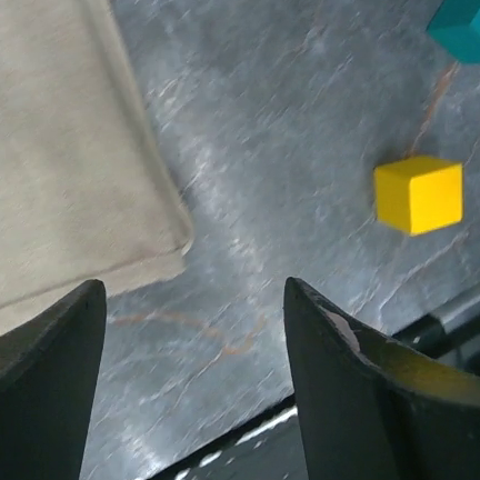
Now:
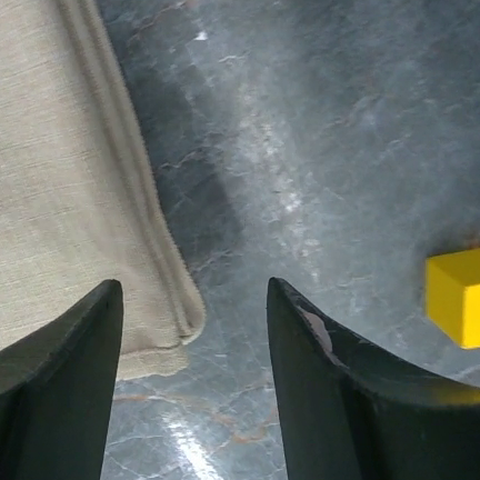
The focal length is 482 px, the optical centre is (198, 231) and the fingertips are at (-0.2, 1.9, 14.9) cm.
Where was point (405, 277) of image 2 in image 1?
[358, 186]
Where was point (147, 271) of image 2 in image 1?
[145, 184]
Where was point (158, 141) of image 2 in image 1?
[144, 70]
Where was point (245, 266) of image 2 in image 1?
[225, 182]
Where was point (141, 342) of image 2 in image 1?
[143, 252]
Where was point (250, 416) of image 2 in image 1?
[237, 327]
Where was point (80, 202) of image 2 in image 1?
[82, 123]
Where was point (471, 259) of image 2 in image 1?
[410, 164]
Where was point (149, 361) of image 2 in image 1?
[151, 267]
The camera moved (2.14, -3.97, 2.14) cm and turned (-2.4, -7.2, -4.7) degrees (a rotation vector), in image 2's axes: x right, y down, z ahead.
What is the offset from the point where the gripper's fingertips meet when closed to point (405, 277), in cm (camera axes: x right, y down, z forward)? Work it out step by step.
Match in image 1: (358, 186)
Lens distortion: small
Without the rotation = (358, 186) rotated by (2.4, 7.2, 4.7) degrees = (434, 179)
Shift in y = 179 - 277 = -98 px
Pixels from centre = 179 - 231 = -52 px
Depth = (focal length * move down - pixels from centre * move ahead) / shift = (482 * (-3.97) - (-52) * 2.14) / (-98) = (-1913.54 - (-111.28)) / (-98) = -1802.26 / (-98) = 18.4 cm
Right of the camera = (x - centre x) * depth / focal length = (405 - 198) * 18.4 / 482 = 7.9 cm
Down from the camera = (y - centre y) * depth / focal length = (277 - 231) * 18.4 / 482 = 1.8 cm
Offset = (right, down, depth) - fingertips = (7.9, 1.8, 18.4) - (-0.2, 1.9, 14.9) = (8.1, -0.1, 3.5) cm
Between the fingers? no
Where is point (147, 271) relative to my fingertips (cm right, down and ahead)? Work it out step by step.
Match in image 1: (145, 184)
Lens distortion: small
Without the rotation = (145, 184) rotated by (2.4, 7.2, 4.7) degrees = (210, 162)
Shift in y = 162 - 271 = -109 px
Pixels from centre = 162 - 231 = -69 px
Depth = (focal length * move down - pixels from centre * move ahead) / shift = (482 * (-3.97) - (-69) * 2.14) / (-109) = (-1913.54 - (-147.66)) / (-109) = -1765.88 / (-109) = 16.2 cm
Right of the camera = (x - centre x) * depth / focal length = (147 - 198) * 16.2 / 482 = -1.7 cm
Down from the camera = (y - centre y) * depth / focal length = (271 - 231) * 16.2 / 482 = 1.3 cm
Offset = (right, down, depth) - fingertips = (-1.7, 1.3, 16.2) - (-0.2, 1.9, 14.9) = (-1.5, -0.6, 1.3) cm
Between the fingers? maybe
